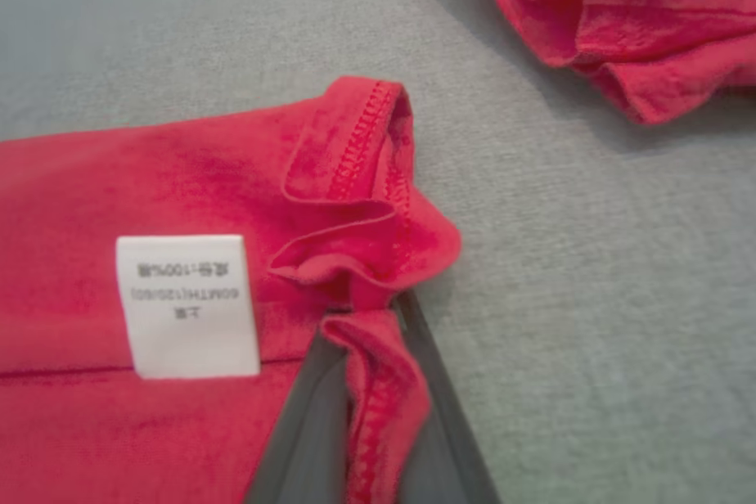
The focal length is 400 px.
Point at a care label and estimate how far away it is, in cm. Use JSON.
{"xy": [181, 272], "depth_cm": 7.6}
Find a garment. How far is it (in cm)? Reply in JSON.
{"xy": [2, 411], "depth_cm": 8.4}
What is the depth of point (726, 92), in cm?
12.8
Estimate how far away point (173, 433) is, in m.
0.078
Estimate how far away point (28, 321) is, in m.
0.094
